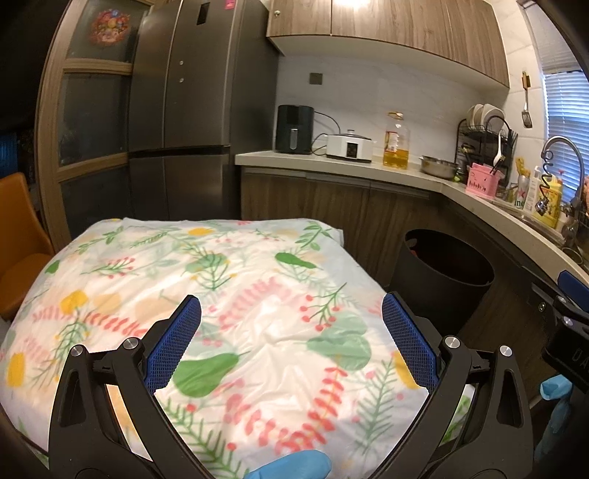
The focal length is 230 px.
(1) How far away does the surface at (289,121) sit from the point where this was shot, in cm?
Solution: 118.9 cm or so.
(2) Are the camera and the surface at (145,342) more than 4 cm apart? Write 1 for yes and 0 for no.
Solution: 1
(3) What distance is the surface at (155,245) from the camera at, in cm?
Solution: That's 43.3 cm.
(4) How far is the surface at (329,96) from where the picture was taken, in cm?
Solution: It's 129.0 cm away.
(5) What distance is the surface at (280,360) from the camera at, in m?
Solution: The depth is 0.238 m.
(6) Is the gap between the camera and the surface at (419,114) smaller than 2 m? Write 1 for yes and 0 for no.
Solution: 1
